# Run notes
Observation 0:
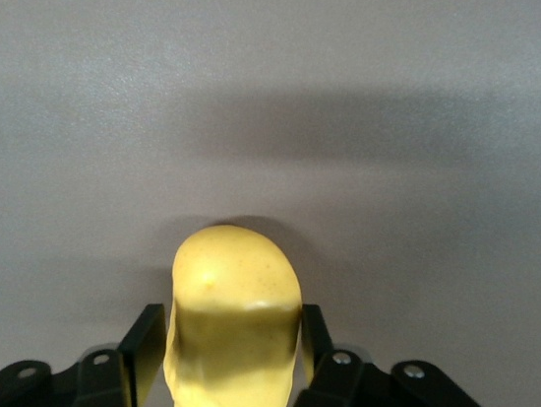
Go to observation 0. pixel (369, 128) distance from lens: 16.5 cm
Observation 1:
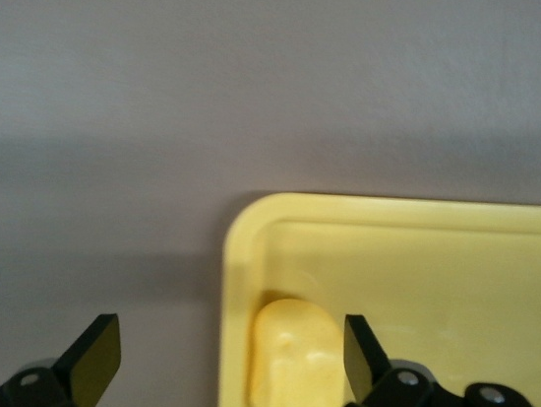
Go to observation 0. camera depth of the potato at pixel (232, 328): 14.1 cm
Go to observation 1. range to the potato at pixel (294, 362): 21.9 cm
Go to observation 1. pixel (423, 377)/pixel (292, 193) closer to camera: pixel (423, 377)
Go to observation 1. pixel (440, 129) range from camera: 23.9 cm
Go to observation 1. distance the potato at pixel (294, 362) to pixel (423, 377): 12.3 cm
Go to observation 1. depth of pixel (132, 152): 23.8 cm
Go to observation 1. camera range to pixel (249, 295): 24.6 cm
